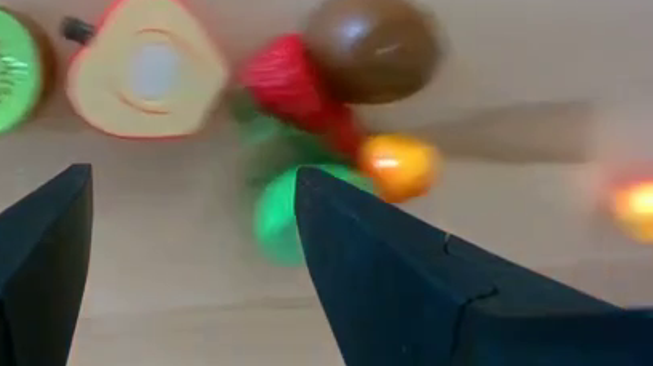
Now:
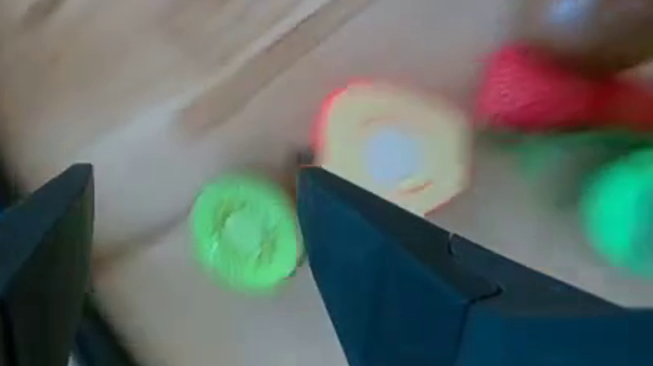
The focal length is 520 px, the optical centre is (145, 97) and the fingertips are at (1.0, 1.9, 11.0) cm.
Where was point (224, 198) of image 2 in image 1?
out of view
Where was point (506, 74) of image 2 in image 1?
[278, 57]
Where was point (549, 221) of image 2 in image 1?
[235, 190]
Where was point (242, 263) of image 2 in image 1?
out of view
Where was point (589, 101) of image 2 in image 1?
[319, 111]
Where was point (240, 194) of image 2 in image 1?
out of view
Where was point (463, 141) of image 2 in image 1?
[216, 91]
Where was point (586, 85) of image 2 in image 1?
[324, 97]
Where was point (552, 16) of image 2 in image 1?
[337, 31]
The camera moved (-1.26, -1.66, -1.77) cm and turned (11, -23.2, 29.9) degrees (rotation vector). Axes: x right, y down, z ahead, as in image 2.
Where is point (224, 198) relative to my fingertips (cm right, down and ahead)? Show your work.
Match in image 1: out of view, so can't triangulate
Depth ≈ 20.8 cm
Right of the camera = (x - centre x) · depth / focal length = (224 - 145) · 20.8 / 520 = 3.2 cm
Down from the camera = (y - centre y) · depth / focal length = (198 - 97) · 20.8 / 520 = 4.0 cm
Offset = (right, down, depth) - fingertips = (3.2, 4.0, 20.8) - (1.0, 1.9, 11.0) = (2.2, 2.1, 9.8) cm
Between the fingers? no
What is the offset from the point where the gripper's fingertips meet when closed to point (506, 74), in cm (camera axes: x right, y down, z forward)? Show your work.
Match in image 1: (278, 57)
Lens distortion: small
With the camera's turn undone = (278, 57) rotated by (-11, 23.2, -29.9) degrees = (509, 21)
Shift in y = 21 - 74 = -53 px
Pixels from centre = 21 - 97 = -76 px
Depth = (focal length · move down - pixels from centre · move ahead) / shift = (520 · (-1.66) - (-76) · (-1.77)) / (-53) = (-863.2 - 134.52) / (-53) = -997.72 / (-53) = 18.8 cm
Right of the camera ≈ 13.2 cm
Down from the camera ≈ -0.9 cm
Offset = (right, down, depth) - fingertips = (13.2, -0.9, 18.8) - (1.0, 1.9, 11.0) = (12.2, -2.8, 7.8) cm
Between the fingers? no
